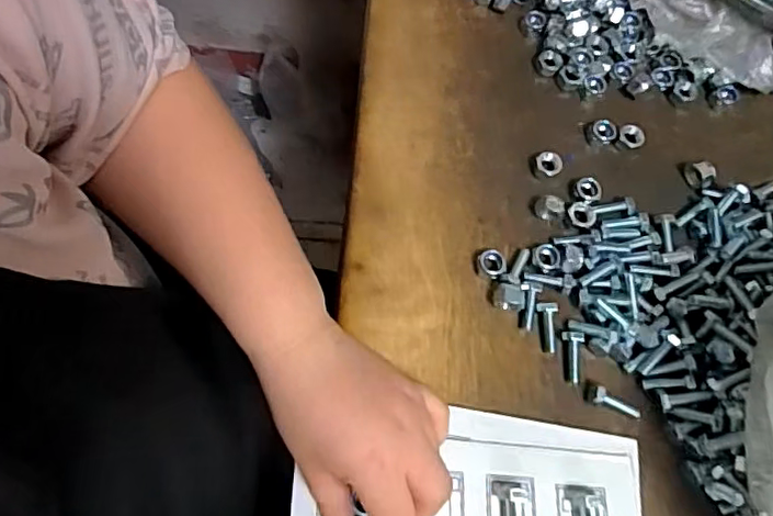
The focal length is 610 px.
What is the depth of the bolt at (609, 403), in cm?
36.5
